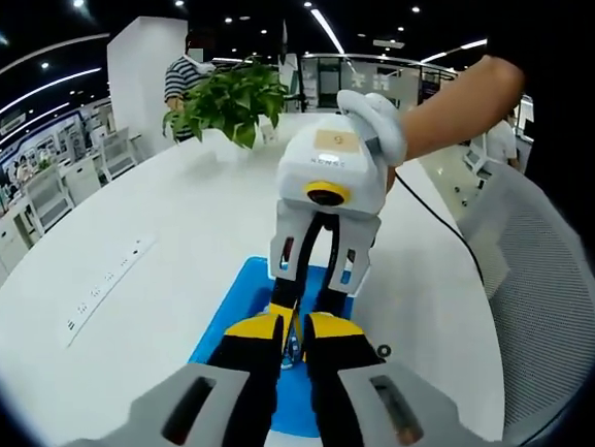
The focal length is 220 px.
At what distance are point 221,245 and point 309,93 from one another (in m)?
6.561

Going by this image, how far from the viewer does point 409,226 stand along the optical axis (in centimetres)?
36.4

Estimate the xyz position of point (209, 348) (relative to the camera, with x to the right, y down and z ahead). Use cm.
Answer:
(-7.9, 11.5, 16.5)

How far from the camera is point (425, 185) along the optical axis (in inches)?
19.49

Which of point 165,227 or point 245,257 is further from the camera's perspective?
point 165,227

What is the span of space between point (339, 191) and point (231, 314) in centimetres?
16.6

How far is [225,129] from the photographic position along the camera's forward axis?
53.3cm

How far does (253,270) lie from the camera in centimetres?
24.3

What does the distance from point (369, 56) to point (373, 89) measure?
1008 mm

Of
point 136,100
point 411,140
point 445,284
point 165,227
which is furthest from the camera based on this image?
point 136,100

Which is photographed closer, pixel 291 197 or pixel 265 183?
pixel 291 197

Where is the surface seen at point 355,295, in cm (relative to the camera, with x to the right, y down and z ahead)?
(4.5, 5.6, 15.9)

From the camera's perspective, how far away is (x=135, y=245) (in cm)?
34.4

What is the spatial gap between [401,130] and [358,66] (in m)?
6.529

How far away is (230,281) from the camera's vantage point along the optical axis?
28.4 cm

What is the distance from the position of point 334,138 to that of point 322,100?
6647 millimetres

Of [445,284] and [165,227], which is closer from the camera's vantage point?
[445,284]

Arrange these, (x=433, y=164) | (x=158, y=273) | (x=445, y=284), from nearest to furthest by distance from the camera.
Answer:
(x=445, y=284)
(x=158, y=273)
(x=433, y=164)

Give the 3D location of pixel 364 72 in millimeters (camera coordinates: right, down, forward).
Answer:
(1903, -4174, 4827)

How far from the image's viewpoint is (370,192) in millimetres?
121

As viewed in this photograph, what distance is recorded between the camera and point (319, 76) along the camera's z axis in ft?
17.321

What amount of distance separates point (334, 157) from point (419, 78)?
6.670 m

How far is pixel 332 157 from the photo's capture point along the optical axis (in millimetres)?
111
